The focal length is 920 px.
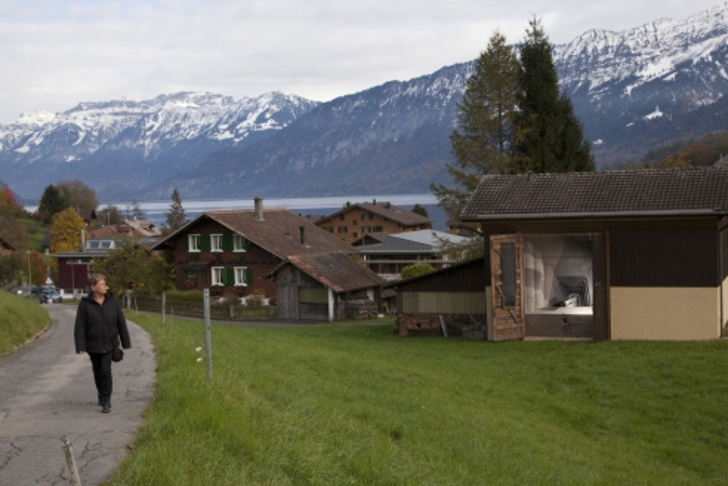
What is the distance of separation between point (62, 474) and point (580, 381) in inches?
563

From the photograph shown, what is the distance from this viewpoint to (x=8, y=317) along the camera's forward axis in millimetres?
25383

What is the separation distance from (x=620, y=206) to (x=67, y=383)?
17.3 meters

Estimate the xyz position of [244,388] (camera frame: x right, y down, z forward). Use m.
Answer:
(-1.59, 1.94, 12.16)

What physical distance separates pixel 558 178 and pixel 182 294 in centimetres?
3845

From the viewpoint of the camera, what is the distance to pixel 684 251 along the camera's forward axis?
25.8 m

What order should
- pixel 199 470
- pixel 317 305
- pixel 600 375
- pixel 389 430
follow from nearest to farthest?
pixel 199 470, pixel 389 430, pixel 600 375, pixel 317 305

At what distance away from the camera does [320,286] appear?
2078 inches

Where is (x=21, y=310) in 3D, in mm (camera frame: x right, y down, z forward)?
(-11371, 2234, 30149)

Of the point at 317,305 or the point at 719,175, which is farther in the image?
the point at 317,305

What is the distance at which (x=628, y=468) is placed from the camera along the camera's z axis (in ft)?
43.0

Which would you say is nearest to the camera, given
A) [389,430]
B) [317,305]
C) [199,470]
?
[199,470]

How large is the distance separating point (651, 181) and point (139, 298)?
44.7 meters

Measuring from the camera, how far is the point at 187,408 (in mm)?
10112

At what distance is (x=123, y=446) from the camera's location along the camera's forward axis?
366 inches

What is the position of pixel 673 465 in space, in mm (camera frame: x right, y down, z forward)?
(4677, 3362, 13862)

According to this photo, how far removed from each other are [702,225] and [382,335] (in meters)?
11.5

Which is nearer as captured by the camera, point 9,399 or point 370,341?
point 9,399

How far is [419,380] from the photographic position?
18.7 meters

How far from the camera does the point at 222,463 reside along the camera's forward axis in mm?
7976

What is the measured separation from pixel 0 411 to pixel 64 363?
5871mm

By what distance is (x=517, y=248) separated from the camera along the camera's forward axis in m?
27.5

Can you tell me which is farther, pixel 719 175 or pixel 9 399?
pixel 719 175
